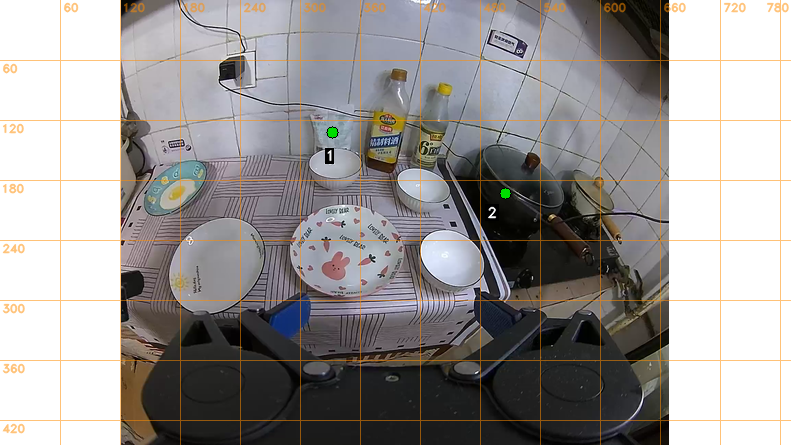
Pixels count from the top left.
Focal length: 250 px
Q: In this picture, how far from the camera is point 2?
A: 0.550 meters
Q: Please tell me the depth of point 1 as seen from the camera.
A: 0.569 meters
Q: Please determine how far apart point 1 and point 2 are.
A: 0.440 meters
